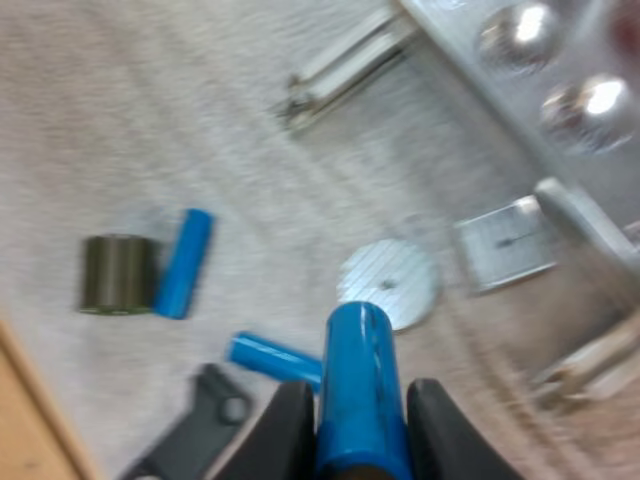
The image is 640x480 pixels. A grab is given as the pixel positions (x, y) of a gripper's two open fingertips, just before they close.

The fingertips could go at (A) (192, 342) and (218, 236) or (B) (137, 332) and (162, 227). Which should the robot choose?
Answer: B

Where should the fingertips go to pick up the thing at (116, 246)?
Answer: [[114, 331], [190, 196]]

